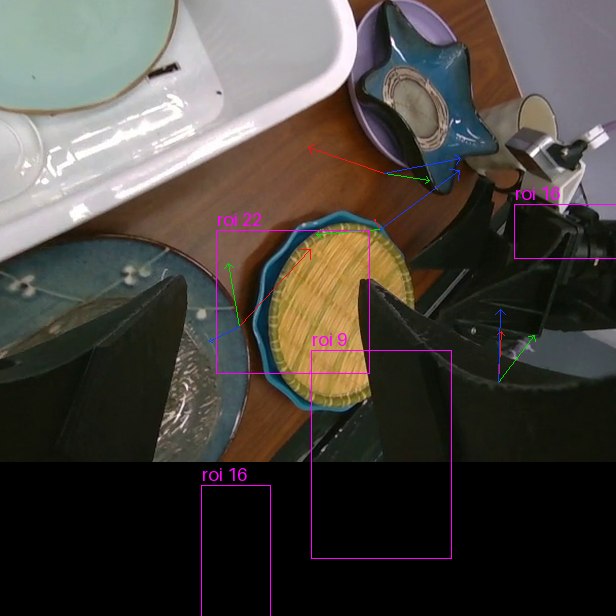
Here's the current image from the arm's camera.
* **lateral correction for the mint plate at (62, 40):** Left
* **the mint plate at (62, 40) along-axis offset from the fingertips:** 8.1 in
